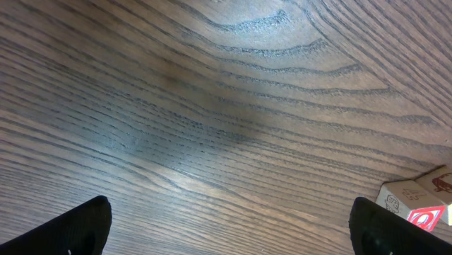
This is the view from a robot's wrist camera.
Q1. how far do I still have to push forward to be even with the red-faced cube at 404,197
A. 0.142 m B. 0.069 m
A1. B

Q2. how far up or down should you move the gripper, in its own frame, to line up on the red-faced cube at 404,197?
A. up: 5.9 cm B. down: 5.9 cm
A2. B

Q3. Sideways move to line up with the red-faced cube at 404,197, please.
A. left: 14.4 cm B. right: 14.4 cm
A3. B

